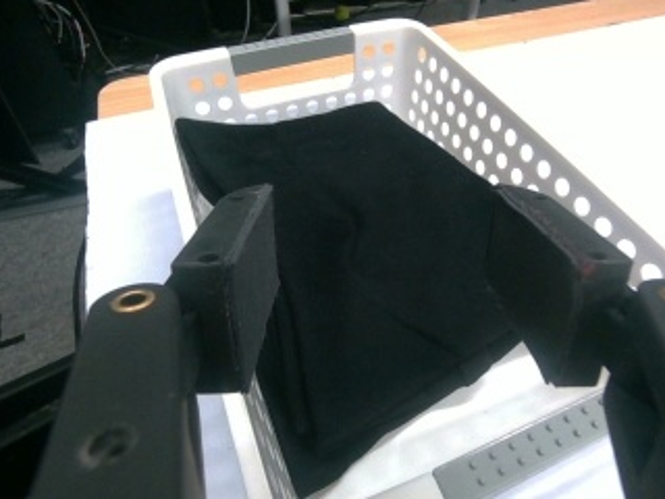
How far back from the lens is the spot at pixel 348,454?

Roughly 7.1in

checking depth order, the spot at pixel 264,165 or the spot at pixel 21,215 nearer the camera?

The spot at pixel 264,165

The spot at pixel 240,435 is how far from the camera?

Roughly 5.0in

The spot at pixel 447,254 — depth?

Roughly 8.9in

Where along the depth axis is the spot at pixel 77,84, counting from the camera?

Roughly 53.7in

